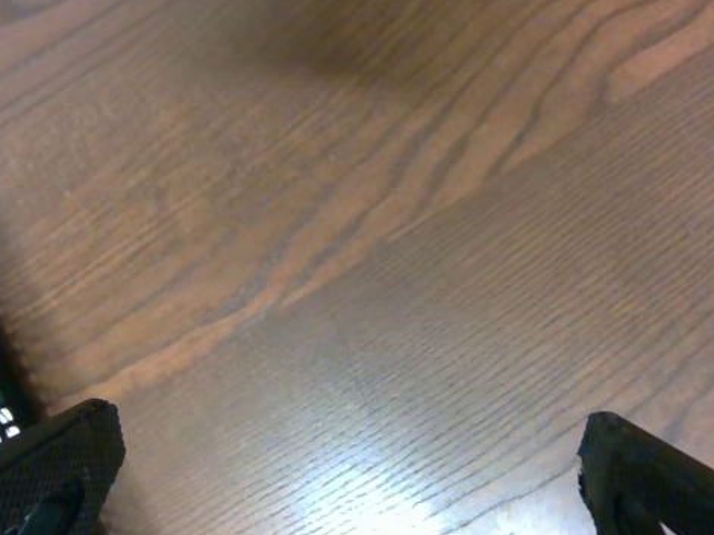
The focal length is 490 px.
I'd like the distance from the camera to the spot at 601,356. (in centimeters)
approximately 28.0 centimeters
Give me the depth of the spot at 611,193. (in centimeters)
approximately 27.8 centimeters
depth of the spot at 111,179
(in centimeters)
approximately 30.4 centimeters
What's the z-distance of the spot at 234,38 from the camera? (in centimeters)
approximately 29.5 centimeters
Tell me the distance between the camera and the spot at 552,499. (in centimeters)
approximately 28.4 centimeters
